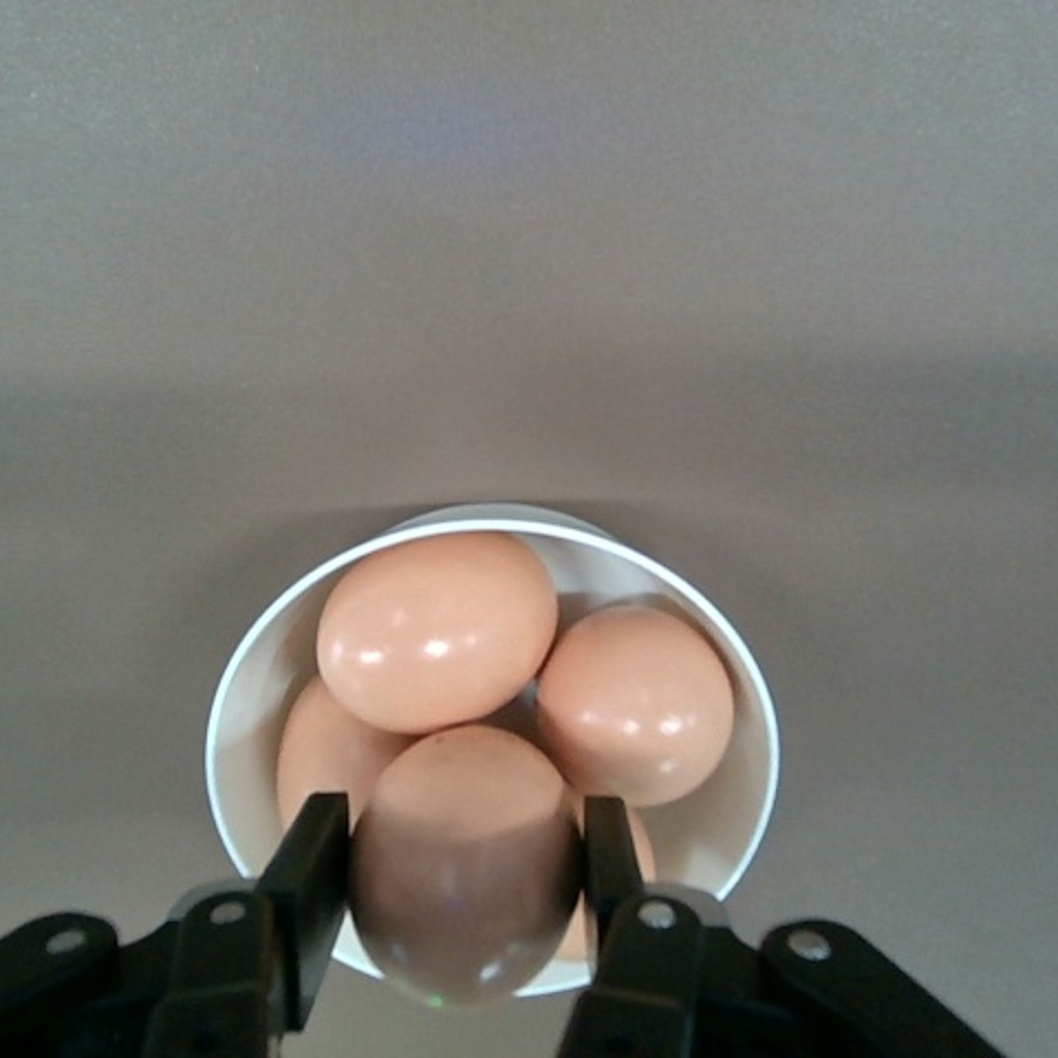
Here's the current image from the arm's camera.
Which half of the photo could you skip when looking for the part of the bowl at column 708, row 832, left or right? Answer: Left.
Is the bowl at column 708, row 832's pixel x-coordinate less than half the image width? Answer: No.
